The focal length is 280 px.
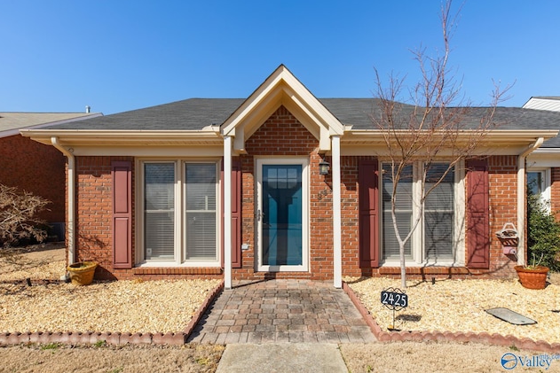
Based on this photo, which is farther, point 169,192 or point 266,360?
point 169,192

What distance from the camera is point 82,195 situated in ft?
18.1

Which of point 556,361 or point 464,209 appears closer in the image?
point 556,361

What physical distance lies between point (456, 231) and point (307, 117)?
3.82 m

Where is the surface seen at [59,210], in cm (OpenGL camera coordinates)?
(-905, -98, -1149)

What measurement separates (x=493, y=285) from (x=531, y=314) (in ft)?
4.22

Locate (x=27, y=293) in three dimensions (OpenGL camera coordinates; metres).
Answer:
(-4.35, -1.84, -4.80)

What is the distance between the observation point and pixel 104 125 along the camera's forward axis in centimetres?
557

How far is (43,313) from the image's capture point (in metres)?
4.02

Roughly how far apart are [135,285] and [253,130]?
145 inches

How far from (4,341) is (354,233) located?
5.25 meters

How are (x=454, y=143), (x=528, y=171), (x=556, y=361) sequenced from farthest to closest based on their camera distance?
(x=528, y=171) > (x=454, y=143) > (x=556, y=361)

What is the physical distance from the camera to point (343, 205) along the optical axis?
5.49 metres

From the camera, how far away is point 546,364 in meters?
2.84

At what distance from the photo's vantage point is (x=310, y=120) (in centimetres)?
534

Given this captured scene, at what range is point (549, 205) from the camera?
674 cm

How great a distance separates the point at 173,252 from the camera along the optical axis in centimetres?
574

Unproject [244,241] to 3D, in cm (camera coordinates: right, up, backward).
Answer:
(-70, -108, -549)

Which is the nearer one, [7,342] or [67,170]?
[7,342]

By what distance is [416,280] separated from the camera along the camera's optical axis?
215 inches

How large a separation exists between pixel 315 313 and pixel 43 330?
3535 mm

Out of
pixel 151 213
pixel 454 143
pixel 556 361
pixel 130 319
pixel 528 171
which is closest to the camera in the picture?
pixel 556 361

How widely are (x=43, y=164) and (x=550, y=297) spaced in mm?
15805
